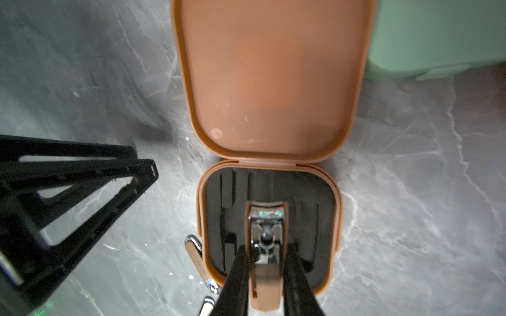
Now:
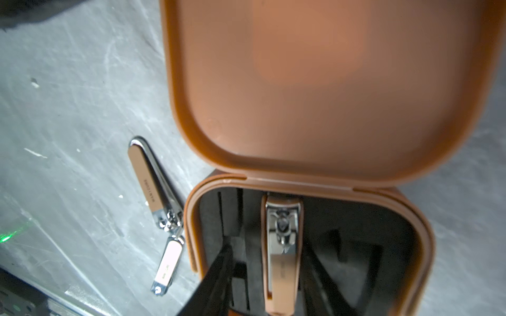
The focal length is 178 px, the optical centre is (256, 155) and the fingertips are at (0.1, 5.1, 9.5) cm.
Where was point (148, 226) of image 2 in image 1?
[188, 293]
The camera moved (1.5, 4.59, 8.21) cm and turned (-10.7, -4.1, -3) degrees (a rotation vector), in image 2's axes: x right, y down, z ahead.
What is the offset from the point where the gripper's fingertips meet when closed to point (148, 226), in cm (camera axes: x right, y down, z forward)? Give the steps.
In image 1: (188, 293)
Lens distortion: small
Without the rotation = (188, 293) rotated by (10.7, 4.1, 3) degrees = (203, 241)
Disparity in x = 203 - 148 = 55 px
Pixels from centre = 203 - 256 = -53 px
Depth = (focal length · move right - pixels from centre · move ahead) / disparity = (178 · 1.5 - (-53) · 8.21) / 55 = (267 - (-435.13)) / 55 = 702.13 / 55 = 12.8 cm
Right of the camera ≈ -7.8 cm
Down from the camera ≈ 4.8 cm
From the fingertips = (right, down, depth) - fingertips = (-7.8, 4.8, 12.8) - (0.1, 5.1, 9.5) = (-7.9, -0.3, 3.3) cm
Is that point where the fingertips would close? no
